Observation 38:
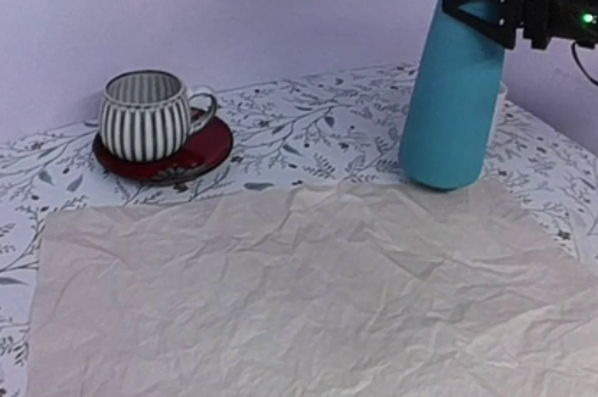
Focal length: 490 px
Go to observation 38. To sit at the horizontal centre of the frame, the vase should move left.
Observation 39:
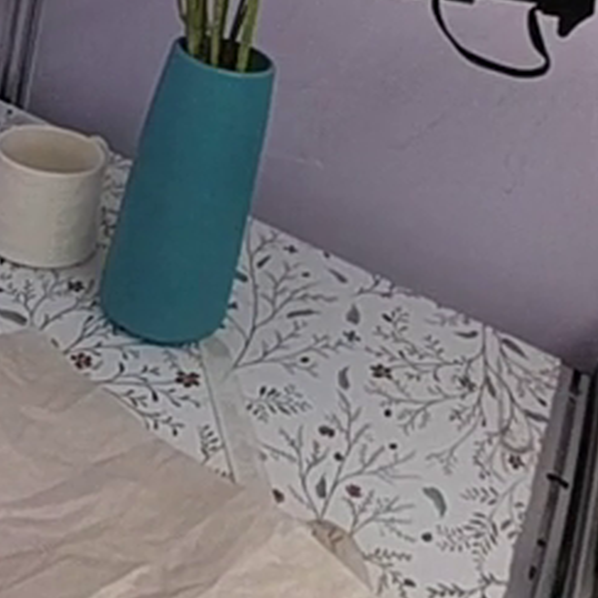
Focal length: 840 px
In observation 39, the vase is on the left.
